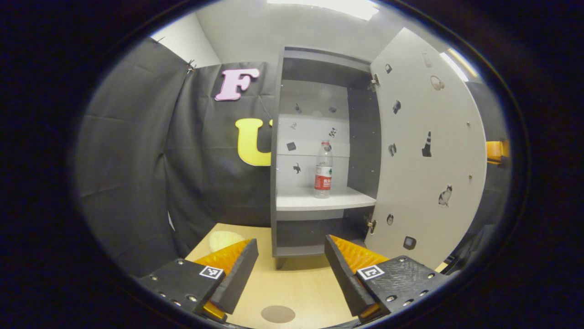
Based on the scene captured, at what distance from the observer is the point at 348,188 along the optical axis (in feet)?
2.22

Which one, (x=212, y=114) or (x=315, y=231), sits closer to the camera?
(x=315, y=231)

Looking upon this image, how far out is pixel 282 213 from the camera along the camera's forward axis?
0.72 metres

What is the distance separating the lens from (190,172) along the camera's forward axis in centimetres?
78.6

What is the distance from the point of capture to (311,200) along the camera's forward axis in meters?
0.51

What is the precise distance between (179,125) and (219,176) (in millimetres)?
531

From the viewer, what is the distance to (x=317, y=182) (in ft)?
1.74

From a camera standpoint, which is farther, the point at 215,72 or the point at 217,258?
the point at 215,72

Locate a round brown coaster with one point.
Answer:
[278, 314]

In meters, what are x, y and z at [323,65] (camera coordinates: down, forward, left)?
(-0.461, 0.433, -0.125)

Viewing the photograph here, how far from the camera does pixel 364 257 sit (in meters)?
0.08

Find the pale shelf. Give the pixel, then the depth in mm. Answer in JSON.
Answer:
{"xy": [319, 203], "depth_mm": 471}

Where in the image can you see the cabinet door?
[429, 151]

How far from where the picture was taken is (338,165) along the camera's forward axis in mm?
736

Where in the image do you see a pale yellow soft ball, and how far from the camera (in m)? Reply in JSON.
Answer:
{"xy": [223, 238], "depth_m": 0.519}

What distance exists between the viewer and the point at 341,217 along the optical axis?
0.75m

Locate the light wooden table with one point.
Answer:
(301, 283)

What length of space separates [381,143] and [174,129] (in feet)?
3.97

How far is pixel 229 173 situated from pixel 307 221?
54.2 cm

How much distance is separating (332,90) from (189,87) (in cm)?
105.6

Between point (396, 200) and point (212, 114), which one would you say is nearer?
point (396, 200)

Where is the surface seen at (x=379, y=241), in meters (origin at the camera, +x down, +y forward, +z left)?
(0.292, 0.376, -0.306)
